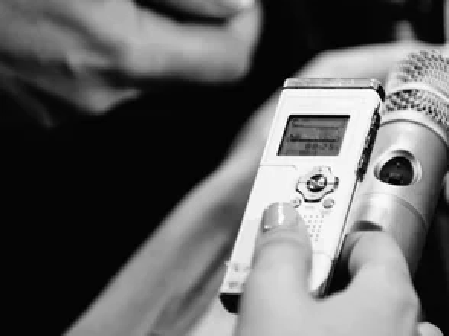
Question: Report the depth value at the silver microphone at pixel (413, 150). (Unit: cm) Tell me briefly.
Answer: The depth of the silver microphone at pixel (413, 150) is 66.1 cm.

